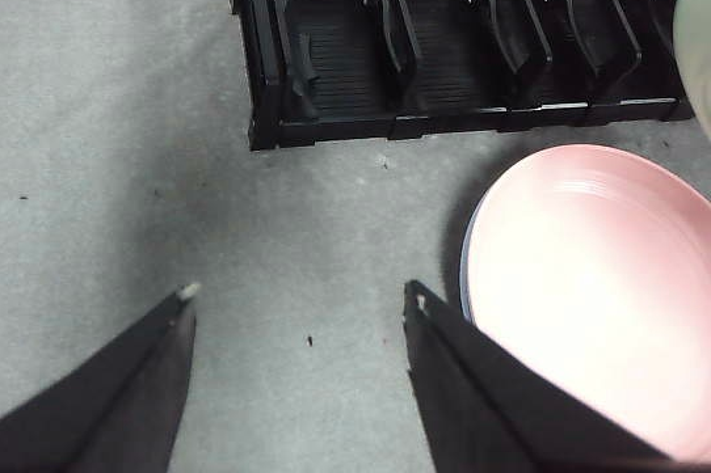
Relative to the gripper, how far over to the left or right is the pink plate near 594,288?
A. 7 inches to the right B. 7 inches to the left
A
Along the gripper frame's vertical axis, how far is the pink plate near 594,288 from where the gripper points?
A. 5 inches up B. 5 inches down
B
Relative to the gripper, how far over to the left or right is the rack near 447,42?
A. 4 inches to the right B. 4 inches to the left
A
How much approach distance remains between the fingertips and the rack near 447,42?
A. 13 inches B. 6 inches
A
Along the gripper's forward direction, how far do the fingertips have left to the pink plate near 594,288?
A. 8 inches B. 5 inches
A
